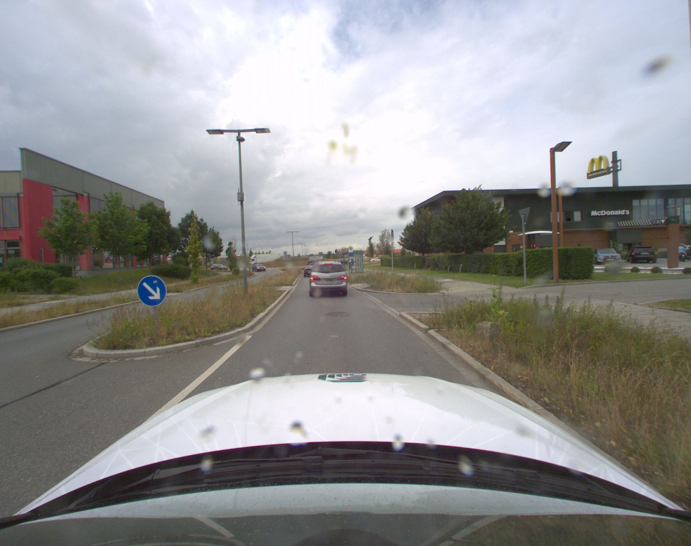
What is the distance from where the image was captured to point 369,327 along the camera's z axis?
679 cm

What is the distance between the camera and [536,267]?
15537 mm

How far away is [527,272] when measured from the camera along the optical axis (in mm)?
16466

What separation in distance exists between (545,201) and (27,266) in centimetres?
5400

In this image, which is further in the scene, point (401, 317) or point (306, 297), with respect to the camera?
point (306, 297)

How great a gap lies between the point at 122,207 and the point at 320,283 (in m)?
24.9

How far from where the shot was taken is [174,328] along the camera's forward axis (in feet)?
17.9

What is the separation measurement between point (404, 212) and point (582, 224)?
82.3 ft

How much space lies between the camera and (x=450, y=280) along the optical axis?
1714 cm

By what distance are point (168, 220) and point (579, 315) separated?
3445 cm

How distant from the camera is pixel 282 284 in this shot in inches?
800

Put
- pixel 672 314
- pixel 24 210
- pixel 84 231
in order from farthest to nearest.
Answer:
pixel 24 210 → pixel 84 231 → pixel 672 314

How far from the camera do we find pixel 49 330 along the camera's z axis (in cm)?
806

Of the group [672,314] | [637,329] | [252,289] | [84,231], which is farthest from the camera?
[84,231]

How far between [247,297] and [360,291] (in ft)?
21.3

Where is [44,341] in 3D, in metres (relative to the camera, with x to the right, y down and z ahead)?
(-6.78, 1.52, 6.58)

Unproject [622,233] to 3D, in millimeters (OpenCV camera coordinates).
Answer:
(36400, -5191, 39855)

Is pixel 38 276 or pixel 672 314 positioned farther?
pixel 38 276

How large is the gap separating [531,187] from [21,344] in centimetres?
4542

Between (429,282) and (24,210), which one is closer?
(429,282)

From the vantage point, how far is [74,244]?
2022cm

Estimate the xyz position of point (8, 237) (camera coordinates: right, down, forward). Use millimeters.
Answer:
(-35630, -3734, 30326)

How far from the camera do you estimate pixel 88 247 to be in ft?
68.3
